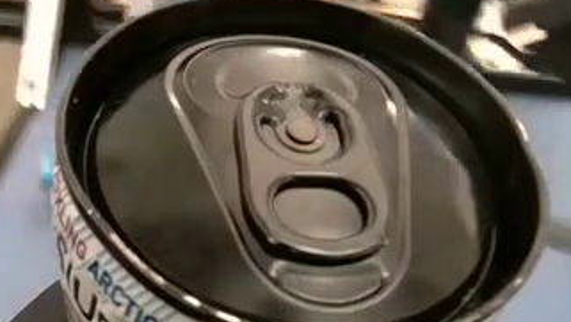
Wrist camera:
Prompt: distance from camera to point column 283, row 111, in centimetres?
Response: About 8.3cm

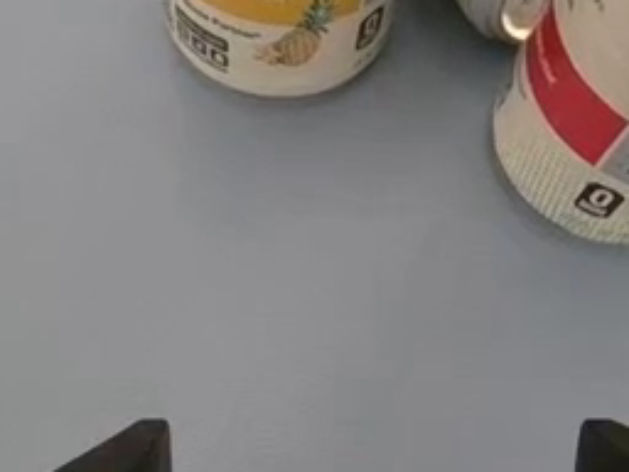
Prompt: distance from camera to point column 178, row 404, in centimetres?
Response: About 17.1cm

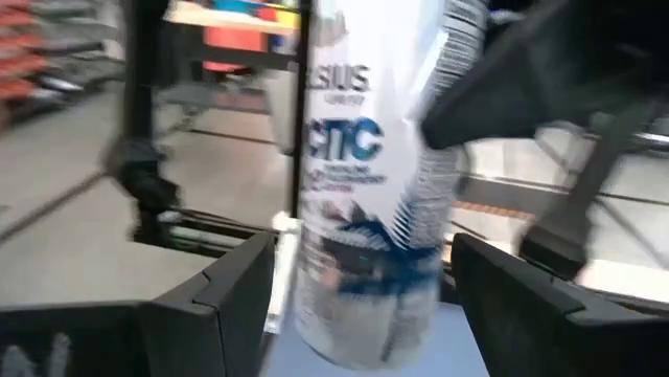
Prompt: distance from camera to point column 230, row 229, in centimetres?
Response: About 54.8cm

